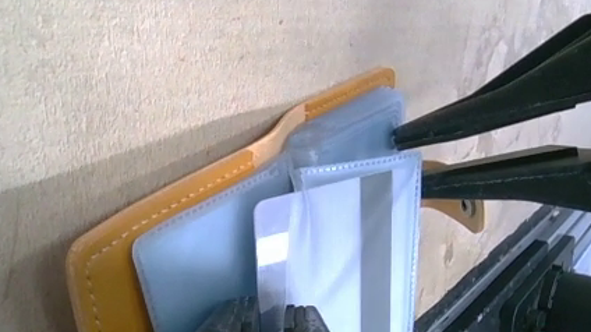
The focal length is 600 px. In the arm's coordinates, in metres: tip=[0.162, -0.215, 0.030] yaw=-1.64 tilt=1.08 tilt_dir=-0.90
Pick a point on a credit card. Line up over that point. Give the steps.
Credit card: pixel (271, 246)
Going straight down, the gripper lands at: (196, 294)
Error right in the picture: about 0.004 m
Error up in the picture: about 0.016 m
Picture right, in the arm's axes = (cos(yaw), sin(yaw)) = (cos(-1.64), sin(-1.64)) = (-0.069, -0.998)
Picture up, in the arm's axes = (-sin(yaw), cos(yaw)) = (0.998, -0.069)
Move = error right * picture right + error up * picture up = 0.004 * (-0.069, -0.998) + 0.016 * (0.998, -0.069) = (0.016, -0.005) m
New position = tip + move = (0.162, -0.215) + (0.016, -0.005) = (0.178, -0.220) m
Distance to move = sqrt(0.016^2 + (-0.005)^2) = 0.017 m
Lined up to begin with (within 0.02 m)? 0.017 < 0.02, so yes
